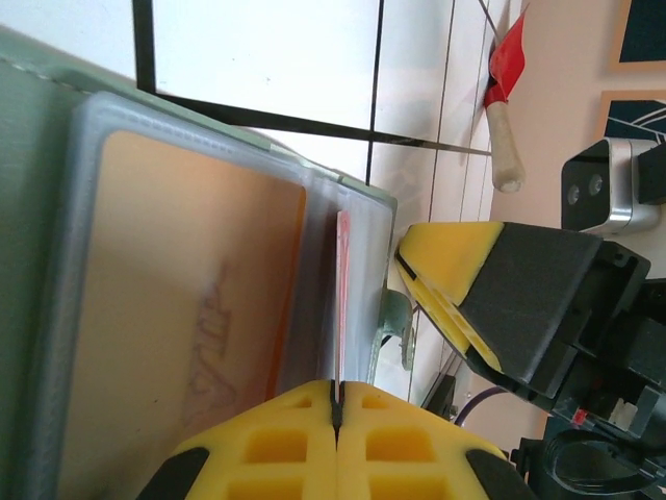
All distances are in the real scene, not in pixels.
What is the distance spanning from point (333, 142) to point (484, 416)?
61.5 centimetres

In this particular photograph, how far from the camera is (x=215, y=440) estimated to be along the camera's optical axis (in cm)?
6.6

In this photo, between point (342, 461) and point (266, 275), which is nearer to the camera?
point (342, 461)

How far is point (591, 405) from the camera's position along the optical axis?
0.145 meters

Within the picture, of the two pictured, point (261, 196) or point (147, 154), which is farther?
point (261, 196)

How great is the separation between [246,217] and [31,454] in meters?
0.058

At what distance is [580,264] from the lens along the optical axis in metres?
0.143

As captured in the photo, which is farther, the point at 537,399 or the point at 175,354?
the point at 537,399

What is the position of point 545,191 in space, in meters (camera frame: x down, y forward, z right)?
(-0.079, 0.528, 0.277)

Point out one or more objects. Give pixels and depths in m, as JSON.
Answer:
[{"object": "orange card", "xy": [177, 311], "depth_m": 0.082}]

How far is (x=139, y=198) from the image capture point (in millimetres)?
70

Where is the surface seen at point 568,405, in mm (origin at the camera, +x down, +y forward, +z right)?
(56, 149, 87)

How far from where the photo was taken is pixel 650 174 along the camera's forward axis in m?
0.170

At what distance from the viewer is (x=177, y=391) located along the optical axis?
8.5 centimetres

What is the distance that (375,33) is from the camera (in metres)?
0.146

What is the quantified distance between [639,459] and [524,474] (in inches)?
5.31

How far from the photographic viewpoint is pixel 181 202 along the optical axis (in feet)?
0.257

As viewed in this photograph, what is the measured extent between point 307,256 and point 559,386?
0.106m
